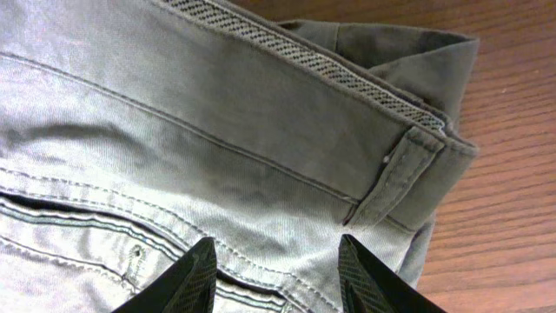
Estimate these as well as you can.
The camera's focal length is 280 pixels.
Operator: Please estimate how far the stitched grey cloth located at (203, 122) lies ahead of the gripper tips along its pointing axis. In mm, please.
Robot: Approximately 59 mm.
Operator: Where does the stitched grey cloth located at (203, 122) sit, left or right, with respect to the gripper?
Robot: Left, no doubt.
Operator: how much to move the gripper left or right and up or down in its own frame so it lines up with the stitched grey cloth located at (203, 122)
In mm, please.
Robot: Shift 35 mm to the left and 29 mm up.
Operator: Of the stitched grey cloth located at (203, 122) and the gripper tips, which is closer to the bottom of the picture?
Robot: The gripper tips are closer to the bottom edge than the stitched grey cloth located at (203, 122).
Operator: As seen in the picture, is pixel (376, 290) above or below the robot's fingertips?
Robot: In the picture, pixel (376, 290) is below the robot's fingertips.
